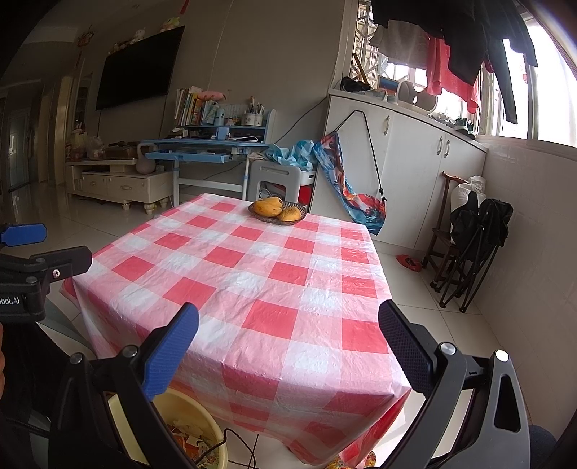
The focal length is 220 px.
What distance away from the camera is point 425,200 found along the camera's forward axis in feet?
4.952

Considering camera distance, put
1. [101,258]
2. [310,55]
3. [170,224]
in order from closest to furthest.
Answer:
[101,258], [170,224], [310,55]

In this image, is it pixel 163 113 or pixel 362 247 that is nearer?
pixel 362 247

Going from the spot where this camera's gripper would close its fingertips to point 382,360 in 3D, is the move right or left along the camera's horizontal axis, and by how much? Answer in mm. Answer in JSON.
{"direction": "right", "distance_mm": 101}

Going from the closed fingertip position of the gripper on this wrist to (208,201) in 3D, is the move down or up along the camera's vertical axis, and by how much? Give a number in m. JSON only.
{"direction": "up", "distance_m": 0.148}

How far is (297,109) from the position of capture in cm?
157.9

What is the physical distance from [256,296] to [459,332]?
130.2 centimetres

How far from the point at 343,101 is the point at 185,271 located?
1.542 metres

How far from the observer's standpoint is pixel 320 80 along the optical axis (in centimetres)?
146.5

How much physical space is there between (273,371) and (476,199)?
1.650m

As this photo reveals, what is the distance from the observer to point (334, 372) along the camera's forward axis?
185 millimetres

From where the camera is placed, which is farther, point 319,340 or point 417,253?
point 417,253

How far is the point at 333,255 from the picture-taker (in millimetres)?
418

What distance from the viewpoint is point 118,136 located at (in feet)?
5.647

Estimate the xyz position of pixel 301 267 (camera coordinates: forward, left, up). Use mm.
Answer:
(365, -22, -45)

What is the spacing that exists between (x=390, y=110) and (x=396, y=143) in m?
0.258

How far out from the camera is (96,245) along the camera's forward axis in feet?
3.482

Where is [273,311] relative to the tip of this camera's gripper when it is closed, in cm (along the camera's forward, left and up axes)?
(13.2, 1.8, -4.9)

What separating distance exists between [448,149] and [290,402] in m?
1.932

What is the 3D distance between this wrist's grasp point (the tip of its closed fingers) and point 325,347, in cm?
12.4

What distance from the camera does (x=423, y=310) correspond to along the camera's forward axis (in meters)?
1.086

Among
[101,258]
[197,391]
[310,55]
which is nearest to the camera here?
[197,391]

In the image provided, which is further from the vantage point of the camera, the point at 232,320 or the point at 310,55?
the point at 310,55

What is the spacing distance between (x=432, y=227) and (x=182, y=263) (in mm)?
1878

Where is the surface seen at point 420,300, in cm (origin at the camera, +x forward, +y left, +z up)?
(117.0, -82.2, -37.1)

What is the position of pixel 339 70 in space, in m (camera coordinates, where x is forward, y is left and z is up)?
(1.461, -0.439, 1.462)

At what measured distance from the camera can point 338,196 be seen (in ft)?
5.100
